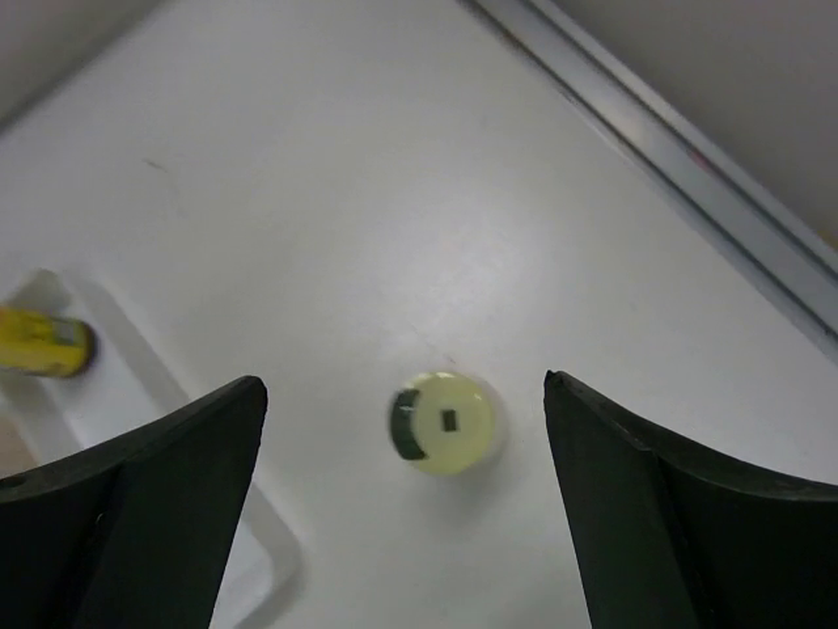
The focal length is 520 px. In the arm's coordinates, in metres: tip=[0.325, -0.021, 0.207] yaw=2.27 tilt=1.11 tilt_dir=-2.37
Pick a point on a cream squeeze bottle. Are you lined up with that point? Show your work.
Cream squeeze bottle: at (447, 422)
Going straight down, the gripper lands at: (438, 403)
Error right in the image ≈ 0.004 m
Error up in the image ≈ -0.008 m
Image right, in the arm's axes = (cos(yaw), sin(yaw)) = (cos(2.27), sin(2.27)) = (-0.644, 0.765)
Image up, in the arm's axes = (-sin(yaw), cos(yaw)) = (-0.765, -0.644)
Move = error right × image right + error up × image up = 0.004 × (-0.644, 0.765) + (-0.008) × (-0.765, -0.644) = (0.004, 0.008) m
Target = tip + move = (0.325, -0.021) + (0.004, 0.008) = (0.329, -0.013) m
Length of the move = √(0.004² + 0.008²) = 0.009 m
Lined up (within 0.02 m)? 0.009 < 0.02, so yes
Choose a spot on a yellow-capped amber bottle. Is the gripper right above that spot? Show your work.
Yellow-capped amber bottle: at (46, 343)
Going straight down, the gripper lands at: (438, 403)
Error right in the image ≈ -0.260 m
Error up in the image ≈ 0.046 m
Image right, in the arm's axes = (cos(yaw), sin(yaw)) = (cos(2.27), sin(2.27)) = (-0.644, 0.765)
Image up, in the arm's axes = (-sin(yaw), cos(yaw)) = (-0.765, -0.644)
Move = error right × image right + error up × image up = -0.260 × (-0.644, 0.765) + 0.046 × (-0.765, -0.644) = (0.132, -0.229) m
Target = tip + move = (0.325, -0.021) + (0.132, -0.229) = (0.457, -0.250) m
Length of the move = √(0.132² + (-0.229)²) = 0.264 m
Lined up (within 0.02 m)? 0.264 ≥ 0.02, so no
